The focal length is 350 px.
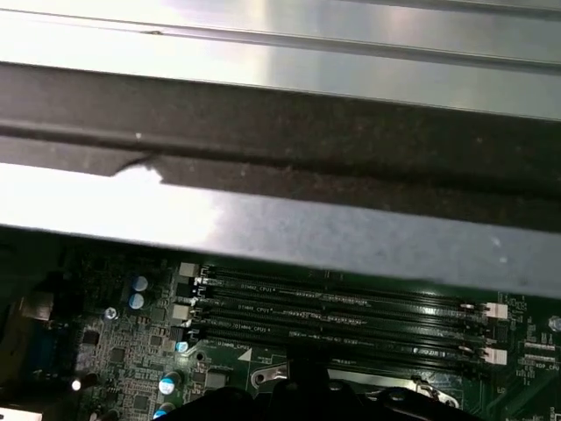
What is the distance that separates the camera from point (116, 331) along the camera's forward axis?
7.09 inches

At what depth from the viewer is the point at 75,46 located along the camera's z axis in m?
0.237

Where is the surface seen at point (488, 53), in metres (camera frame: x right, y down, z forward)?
(0.137, -0.106, 0.224)

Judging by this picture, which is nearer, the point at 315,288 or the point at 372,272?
the point at 372,272

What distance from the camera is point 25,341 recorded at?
16.5cm

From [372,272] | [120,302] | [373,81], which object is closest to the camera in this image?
[372,272]

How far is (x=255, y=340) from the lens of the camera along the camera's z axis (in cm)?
17.7

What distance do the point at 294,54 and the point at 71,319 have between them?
0.207 meters

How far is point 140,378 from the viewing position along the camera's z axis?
17.6cm

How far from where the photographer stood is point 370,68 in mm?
225

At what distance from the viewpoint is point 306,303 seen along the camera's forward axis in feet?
0.585

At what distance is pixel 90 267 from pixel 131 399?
0.236 feet

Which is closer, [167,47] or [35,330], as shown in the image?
[35,330]

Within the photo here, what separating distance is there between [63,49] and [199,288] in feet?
0.645

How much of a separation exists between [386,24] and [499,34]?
7.4 cm

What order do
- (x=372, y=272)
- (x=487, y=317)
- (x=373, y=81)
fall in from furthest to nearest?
(x=373, y=81) > (x=487, y=317) > (x=372, y=272)

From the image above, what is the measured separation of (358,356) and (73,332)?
0.148 m

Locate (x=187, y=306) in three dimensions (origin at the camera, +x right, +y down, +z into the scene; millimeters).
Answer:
(-43, 43, 163)

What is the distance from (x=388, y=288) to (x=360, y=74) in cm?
13.7

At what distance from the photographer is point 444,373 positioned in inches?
6.73

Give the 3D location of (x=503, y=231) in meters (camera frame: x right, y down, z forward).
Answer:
(0.023, 0.002, 0.036)

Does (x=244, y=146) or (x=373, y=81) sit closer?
(x=244, y=146)

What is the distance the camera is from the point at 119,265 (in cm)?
18.6
